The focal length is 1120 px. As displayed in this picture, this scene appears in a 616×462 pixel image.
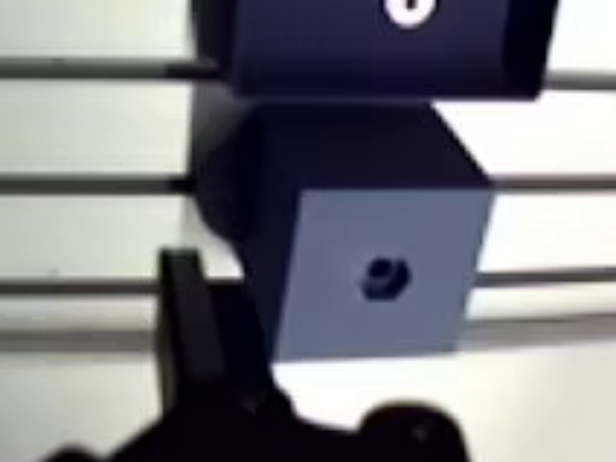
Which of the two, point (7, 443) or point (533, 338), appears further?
point (533, 338)

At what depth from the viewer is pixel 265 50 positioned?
0.417 m

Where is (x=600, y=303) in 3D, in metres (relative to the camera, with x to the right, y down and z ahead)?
(0.147, 0.037, 0.543)

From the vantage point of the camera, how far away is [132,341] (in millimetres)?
476

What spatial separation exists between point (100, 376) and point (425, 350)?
5.60 inches

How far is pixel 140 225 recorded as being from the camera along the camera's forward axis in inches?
17.74

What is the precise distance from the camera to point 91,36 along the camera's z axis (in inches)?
15.84

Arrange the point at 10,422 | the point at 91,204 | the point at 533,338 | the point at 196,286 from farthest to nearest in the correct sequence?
the point at 533,338, the point at 10,422, the point at 91,204, the point at 196,286

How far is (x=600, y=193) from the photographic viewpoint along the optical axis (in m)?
0.506

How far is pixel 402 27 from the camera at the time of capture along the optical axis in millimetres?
426

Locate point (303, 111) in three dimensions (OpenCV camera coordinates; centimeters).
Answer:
(-0.2, -4.5, 42.8)

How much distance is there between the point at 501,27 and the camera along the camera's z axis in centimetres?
43.7

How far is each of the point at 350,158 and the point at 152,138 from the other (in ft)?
0.269

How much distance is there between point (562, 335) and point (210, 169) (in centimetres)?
20.4

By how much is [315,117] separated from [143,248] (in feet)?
0.301

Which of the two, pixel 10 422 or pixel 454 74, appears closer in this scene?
pixel 454 74

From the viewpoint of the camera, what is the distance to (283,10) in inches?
16.14

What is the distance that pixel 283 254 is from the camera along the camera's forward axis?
0.396 meters

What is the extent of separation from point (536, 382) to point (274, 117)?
0.210 m

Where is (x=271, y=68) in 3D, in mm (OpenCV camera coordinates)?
(-13, -61, 418)

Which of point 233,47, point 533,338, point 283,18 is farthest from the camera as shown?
point 533,338

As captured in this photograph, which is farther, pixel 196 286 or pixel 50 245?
pixel 50 245
